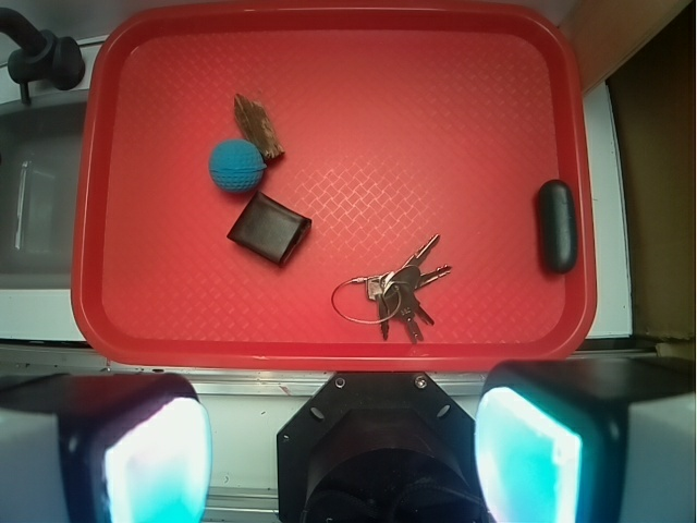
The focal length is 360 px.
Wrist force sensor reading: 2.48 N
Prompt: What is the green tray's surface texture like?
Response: The tray is red, with a textured pattern.

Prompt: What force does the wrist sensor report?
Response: 2.48 N

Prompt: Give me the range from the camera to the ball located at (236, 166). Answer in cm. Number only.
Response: 26.4

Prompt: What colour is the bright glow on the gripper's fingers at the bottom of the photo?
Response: Cyan to white

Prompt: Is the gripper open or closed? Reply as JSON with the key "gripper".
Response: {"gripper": "open"}

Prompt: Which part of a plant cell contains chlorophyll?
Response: The chloroplast

